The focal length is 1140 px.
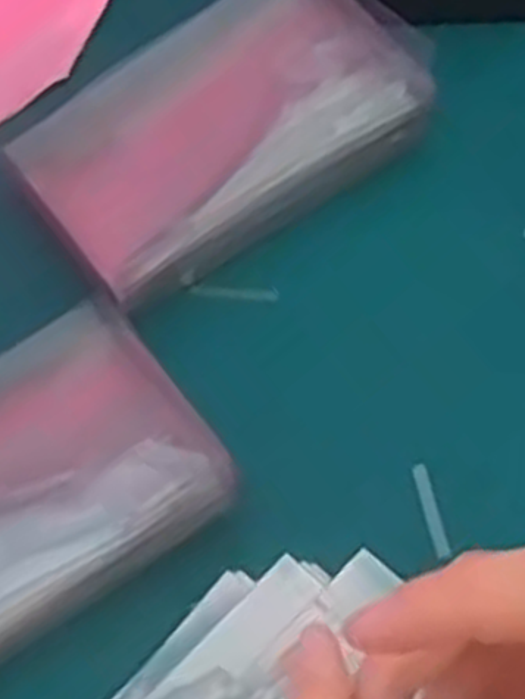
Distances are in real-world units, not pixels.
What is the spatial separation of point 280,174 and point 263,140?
28mm

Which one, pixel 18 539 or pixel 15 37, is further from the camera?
pixel 15 37

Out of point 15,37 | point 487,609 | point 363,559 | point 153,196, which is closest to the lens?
point 487,609

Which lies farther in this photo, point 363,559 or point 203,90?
point 203,90

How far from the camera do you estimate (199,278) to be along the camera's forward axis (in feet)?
1.677

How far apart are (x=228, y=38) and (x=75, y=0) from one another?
0.278ft

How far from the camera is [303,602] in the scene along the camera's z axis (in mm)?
421

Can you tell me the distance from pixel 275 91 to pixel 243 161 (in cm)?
4.3

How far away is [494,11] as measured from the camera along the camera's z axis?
574 mm

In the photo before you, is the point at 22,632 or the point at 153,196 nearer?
the point at 22,632

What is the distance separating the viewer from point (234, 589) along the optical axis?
423 mm

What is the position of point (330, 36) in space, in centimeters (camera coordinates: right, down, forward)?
(3.3, -15.4, 55.4)

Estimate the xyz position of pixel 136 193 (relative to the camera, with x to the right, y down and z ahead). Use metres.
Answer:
(-0.059, -0.072, 0.527)

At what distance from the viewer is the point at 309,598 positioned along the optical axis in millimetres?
421

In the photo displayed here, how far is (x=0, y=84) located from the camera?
577 mm

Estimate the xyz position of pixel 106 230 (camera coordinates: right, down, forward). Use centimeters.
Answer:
(-7.1, -5.4, 51.7)

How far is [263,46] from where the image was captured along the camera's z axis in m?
0.555

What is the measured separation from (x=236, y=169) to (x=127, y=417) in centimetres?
14.4

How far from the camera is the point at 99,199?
0.524 metres

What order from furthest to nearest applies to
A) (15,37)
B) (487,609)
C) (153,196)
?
(15,37)
(153,196)
(487,609)

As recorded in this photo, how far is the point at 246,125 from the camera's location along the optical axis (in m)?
0.542

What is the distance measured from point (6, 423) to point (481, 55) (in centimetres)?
29.8

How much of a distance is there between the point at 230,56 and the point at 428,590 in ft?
1.246
